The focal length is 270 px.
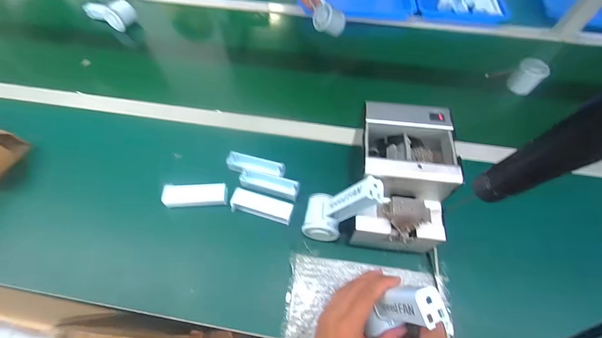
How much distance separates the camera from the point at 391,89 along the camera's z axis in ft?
3.025

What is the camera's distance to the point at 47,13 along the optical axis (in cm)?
150.1

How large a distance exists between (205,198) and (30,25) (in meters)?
1.857

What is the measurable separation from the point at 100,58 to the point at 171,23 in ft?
1.756

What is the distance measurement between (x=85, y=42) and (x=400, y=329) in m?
2.261

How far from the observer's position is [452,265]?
588 mm

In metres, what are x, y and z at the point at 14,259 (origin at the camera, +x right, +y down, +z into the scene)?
(-0.469, 0.149, 0.449)

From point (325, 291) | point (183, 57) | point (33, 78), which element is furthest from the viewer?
point (183, 57)

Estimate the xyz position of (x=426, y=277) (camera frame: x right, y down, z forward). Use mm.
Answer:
(190, 164, 415)

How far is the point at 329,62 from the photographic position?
42.03 inches

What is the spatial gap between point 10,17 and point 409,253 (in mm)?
2142

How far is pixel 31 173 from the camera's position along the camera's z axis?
1.714 feet

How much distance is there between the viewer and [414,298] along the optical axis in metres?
0.262

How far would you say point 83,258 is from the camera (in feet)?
1.528

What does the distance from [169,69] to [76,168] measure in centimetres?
204.3

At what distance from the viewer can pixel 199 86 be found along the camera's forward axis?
232.9 centimetres

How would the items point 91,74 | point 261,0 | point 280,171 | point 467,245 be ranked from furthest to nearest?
point 91,74, point 261,0, point 467,245, point 280,171

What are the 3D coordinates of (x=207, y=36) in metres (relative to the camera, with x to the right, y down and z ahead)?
(-0.683, -0.962, 1.997)

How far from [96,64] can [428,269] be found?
231.4cm

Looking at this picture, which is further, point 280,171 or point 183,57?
point 183,57

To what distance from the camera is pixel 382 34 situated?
2.999ft

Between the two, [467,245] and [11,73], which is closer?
[467,245]

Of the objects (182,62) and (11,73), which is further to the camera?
(182,62)
